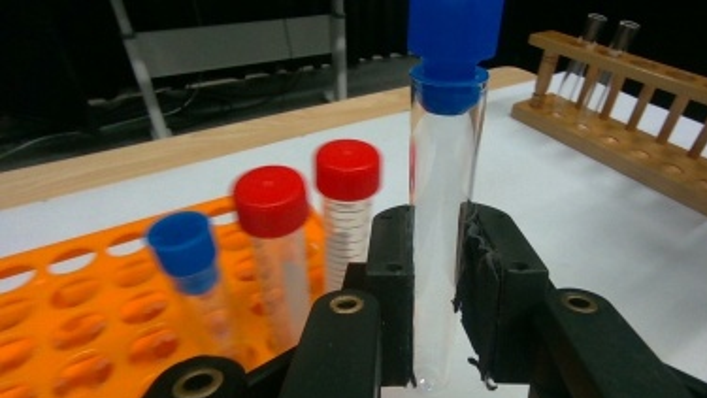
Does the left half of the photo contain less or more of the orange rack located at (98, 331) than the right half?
more
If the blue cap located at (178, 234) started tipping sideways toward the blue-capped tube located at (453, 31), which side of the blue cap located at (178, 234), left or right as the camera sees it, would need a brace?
right
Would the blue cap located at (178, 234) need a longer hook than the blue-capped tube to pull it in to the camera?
yes
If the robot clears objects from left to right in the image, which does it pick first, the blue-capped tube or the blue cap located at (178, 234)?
the blue cap
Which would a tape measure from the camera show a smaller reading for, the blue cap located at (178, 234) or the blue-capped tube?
the blue-capped tube
